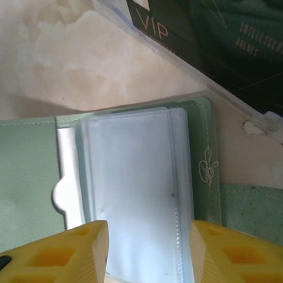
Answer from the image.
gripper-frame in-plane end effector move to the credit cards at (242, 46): right: 29 mm / up: 68 mm
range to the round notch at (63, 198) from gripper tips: 82 mm
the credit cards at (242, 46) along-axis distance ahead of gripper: 9 mm
